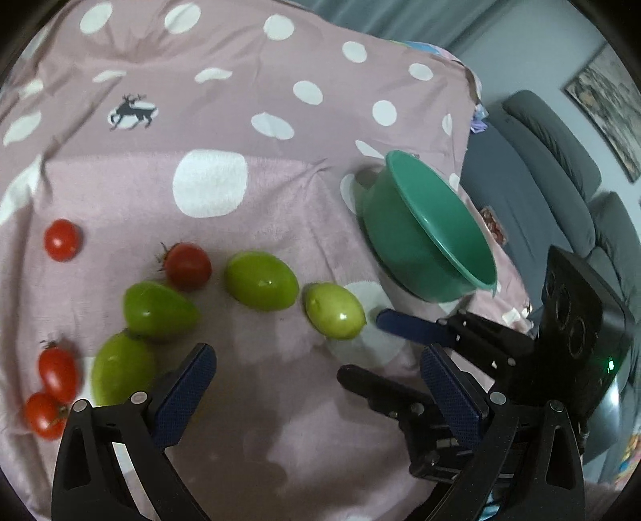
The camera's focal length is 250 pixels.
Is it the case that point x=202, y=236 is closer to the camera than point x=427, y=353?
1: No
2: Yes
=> 1
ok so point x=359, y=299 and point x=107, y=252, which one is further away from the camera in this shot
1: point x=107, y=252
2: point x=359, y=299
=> 2
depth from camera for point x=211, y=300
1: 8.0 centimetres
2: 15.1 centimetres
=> 2
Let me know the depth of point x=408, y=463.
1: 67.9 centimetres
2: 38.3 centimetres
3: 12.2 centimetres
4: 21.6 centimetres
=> 3
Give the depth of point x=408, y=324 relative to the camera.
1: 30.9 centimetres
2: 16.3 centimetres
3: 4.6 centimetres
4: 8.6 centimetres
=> 2
